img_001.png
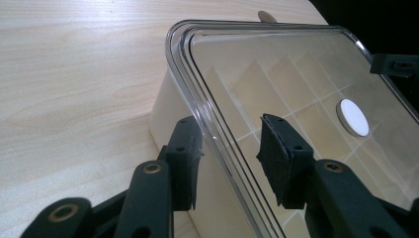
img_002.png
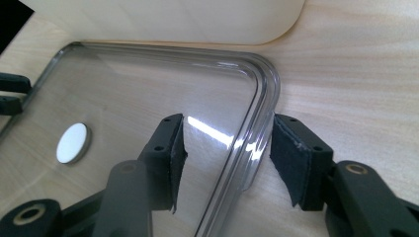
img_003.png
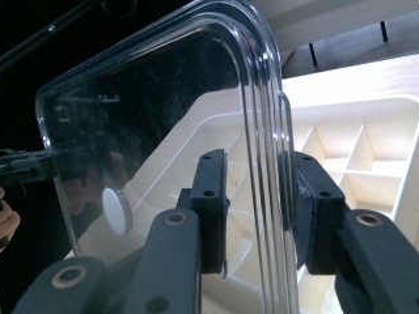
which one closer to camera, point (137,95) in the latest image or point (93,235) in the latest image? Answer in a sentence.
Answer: Out of point (137,95) in the latest image and point (93,235) in the latest image, closest to the camera is point (137,95) in the latest image.
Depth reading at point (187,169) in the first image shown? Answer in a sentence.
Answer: From where the picture was taken, point (187,169) in the first image shown is about 2.9 inches away.
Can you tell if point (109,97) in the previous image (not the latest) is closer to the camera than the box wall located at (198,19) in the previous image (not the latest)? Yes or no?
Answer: no
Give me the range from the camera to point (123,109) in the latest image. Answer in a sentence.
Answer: Looking through the camera, point (123,109) in the latest image is about 8.2 inches away.
